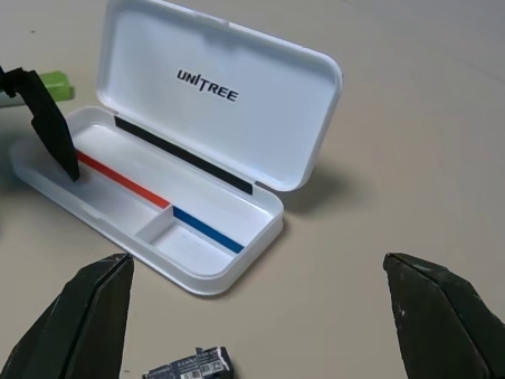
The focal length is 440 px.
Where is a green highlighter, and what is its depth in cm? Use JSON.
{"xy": [57, 83], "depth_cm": 39.7}
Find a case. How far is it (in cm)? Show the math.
Location: (216, 111)
Edges: (113, 240), (251, 30)
Apparent size = √((251 - 113)² + (240 - 30)²) = 251 px
Real size ≈ 16.2 cm
Depth = focal length · real size / apparent size = 440 · 16.2 / 251 = 28.4 cm
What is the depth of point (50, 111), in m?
0.303
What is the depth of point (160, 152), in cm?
34.1
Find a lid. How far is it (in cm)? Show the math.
Location: (241, 96)
Edges: (189, 150), (232, 23)
Apparent size = √((232 - 189)² + (150 - 23)²) = 134 px
Real size ≈ 9.1 cm
Depth = focal length · real size / apparent size = 440 · 9.1 / 134 = 29.9 cm
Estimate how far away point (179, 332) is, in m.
0.240
